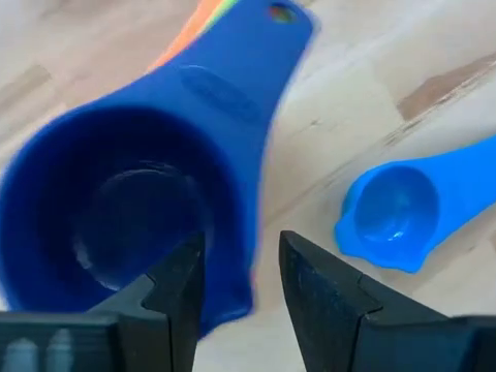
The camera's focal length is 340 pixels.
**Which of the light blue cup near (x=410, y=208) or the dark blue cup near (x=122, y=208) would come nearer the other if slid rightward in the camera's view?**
The dark blue cup

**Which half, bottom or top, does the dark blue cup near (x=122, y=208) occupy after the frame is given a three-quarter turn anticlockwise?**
Top

